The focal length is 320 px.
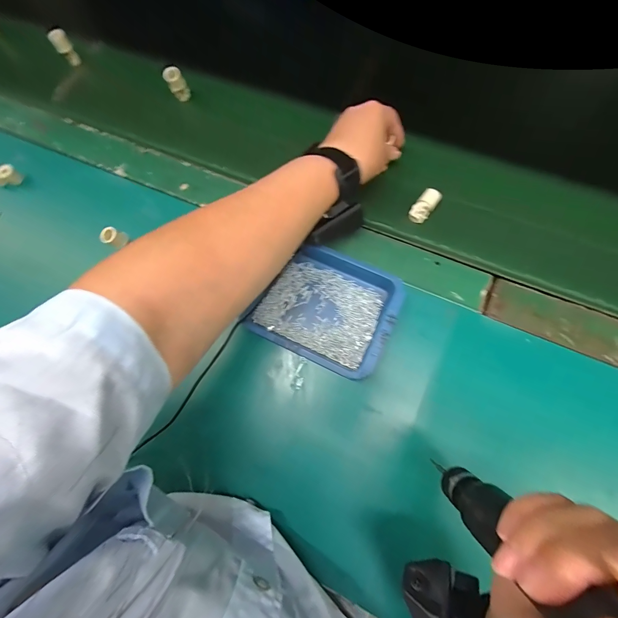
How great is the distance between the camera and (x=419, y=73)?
18.73 inches

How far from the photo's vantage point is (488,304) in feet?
1.153

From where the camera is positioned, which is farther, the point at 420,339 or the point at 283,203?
the point at 420,339

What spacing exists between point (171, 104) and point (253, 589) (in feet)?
2.461

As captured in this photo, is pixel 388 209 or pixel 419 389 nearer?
pixel 419 389

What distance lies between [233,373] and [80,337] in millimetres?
196

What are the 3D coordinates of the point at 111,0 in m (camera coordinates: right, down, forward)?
(-0.461, -0.722, 0.751)

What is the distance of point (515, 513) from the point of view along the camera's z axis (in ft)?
0.529

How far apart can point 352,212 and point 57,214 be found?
0.552m

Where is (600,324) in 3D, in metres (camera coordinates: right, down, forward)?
(0.308, 0.017, 0.340)

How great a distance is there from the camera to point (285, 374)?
353mm

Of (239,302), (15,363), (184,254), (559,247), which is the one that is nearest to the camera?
(15,363)

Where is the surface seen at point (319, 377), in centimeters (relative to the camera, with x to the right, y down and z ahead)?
(1.2, 7.5, 35.3)

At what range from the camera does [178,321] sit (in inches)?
8.52

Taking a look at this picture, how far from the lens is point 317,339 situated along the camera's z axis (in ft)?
1.148

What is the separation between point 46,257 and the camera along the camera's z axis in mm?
632

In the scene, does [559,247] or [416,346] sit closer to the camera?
[416,346]

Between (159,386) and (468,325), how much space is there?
1.001 ft

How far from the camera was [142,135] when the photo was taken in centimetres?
60.0

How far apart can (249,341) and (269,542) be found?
0.184 meters

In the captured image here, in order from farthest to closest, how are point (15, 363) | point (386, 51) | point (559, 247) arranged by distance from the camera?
point (386, 51)
point (559, 247)
point (15, 363)

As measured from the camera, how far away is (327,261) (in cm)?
37.4

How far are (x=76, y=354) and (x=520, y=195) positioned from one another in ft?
1.639
